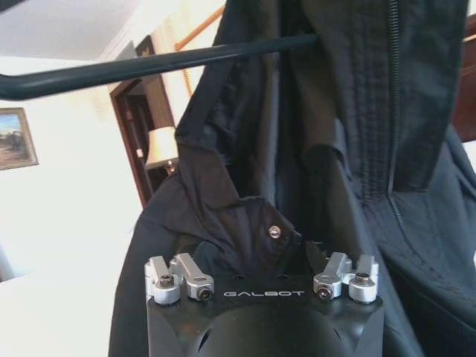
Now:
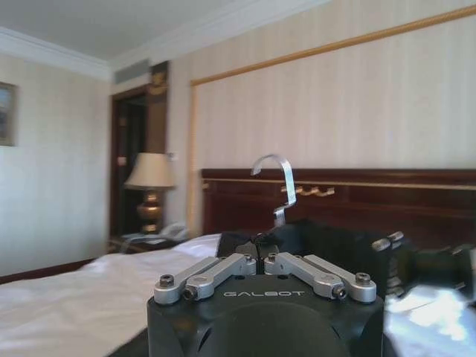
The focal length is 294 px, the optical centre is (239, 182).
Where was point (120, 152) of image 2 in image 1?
[136, 145]
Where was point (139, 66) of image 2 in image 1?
[126, 52]
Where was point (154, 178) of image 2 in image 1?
[168, 150]
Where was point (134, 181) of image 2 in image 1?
[151, 160]
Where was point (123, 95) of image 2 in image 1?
[121, 87]
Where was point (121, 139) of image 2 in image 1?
[133, 132]
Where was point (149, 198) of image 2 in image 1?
[170, 173]
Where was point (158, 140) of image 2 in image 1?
[164, 117]
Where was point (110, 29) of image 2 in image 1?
[85, 22]
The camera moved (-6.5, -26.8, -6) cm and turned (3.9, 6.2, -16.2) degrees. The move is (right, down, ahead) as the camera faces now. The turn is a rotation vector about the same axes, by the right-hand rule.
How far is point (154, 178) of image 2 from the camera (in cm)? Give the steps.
In image 1: (168, 150)
Lens distortion: small
Corrected for the turn = (168, 150) rotated by (-3.9, -6.2, 16.2) degrees = (144, 146)
Disparity in y = 146 - 178 = -32 px
Pixels from centre = 146 - 182 = -36 px
Depth = (focal length * move down - pixels from centre * move ahead) / disparity = (294 * (-26.8) - (-36) * (-6)) / (-32) = (-7879.2 - 216) / (-32) = -8095.2 / (-32) = 253.0 cm
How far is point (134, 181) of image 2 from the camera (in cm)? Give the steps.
In image 1: (151, 160)
Lens distortion: small
Corrected for the turn = (151, 160) rotated by (-3.9, -6.2, 16.2) degrees = (123, 150)
Disparity in y = 150 - 181 = -31 px
Pixels from centre = 150 - 182 = -32 px
Depth = (focal length * move down - pixels from centre * move ahead) / disparity = (294 * (-26.8) - (-32) * (-6)) / (-31) = (-7879.2 - 192) / (-31) = -8071.2 / (-31) = 260.4 cm
